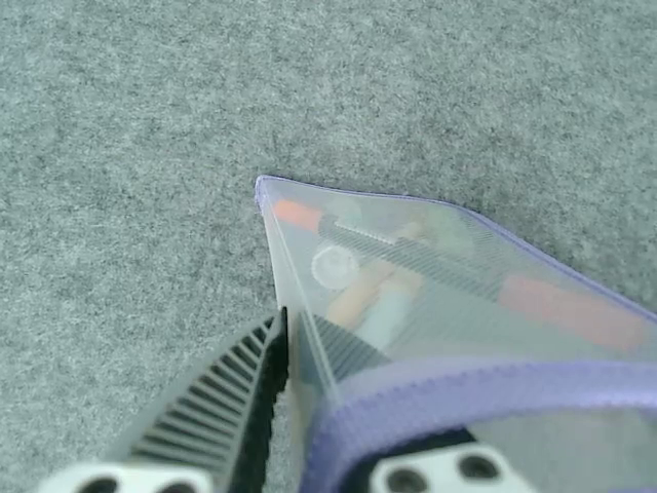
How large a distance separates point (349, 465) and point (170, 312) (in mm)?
197

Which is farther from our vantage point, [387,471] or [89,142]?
[89,142]

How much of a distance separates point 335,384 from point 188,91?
0.234m

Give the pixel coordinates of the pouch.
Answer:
(431,309)

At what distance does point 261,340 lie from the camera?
121mm

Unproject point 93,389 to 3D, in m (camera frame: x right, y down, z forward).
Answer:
(-0.123, 0.076, 0.246)

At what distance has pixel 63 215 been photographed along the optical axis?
10.17 inches

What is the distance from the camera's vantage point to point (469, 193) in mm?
290

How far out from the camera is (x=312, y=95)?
0.288 meters

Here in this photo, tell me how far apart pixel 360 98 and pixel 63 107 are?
0.175 m

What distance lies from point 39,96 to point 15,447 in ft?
0.630

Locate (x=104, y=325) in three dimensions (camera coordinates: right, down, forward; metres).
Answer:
(-0.120, 0.042, 0.251)

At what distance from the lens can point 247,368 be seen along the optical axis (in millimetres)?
106

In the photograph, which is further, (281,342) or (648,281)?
(648,281)

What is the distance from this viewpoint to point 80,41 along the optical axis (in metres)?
0.276

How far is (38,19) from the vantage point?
275 millimetres

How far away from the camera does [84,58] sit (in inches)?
10.82

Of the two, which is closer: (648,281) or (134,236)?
(134,236)
